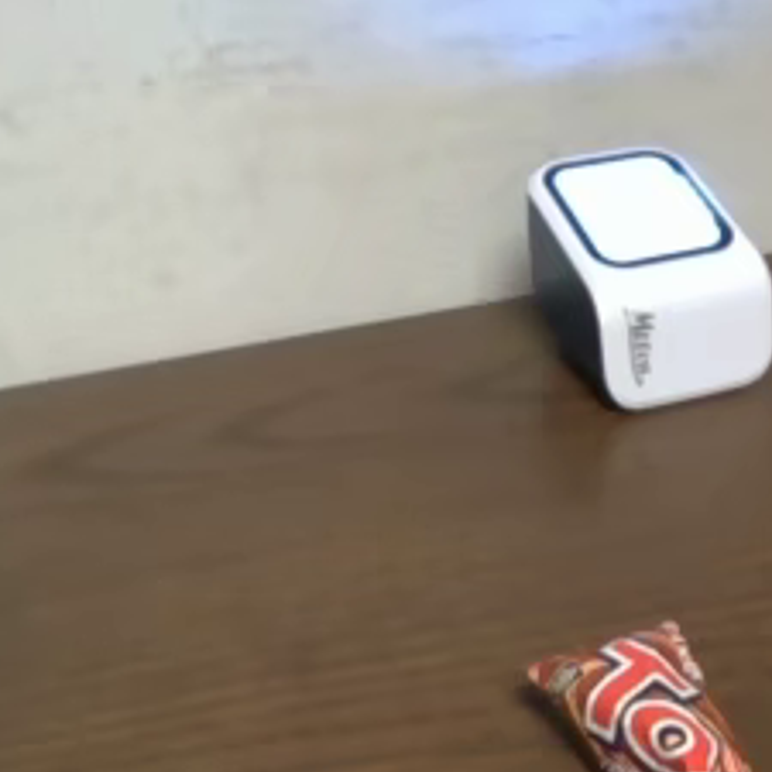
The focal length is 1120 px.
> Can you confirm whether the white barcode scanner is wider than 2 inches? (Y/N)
Y
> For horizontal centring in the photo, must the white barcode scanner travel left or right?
left
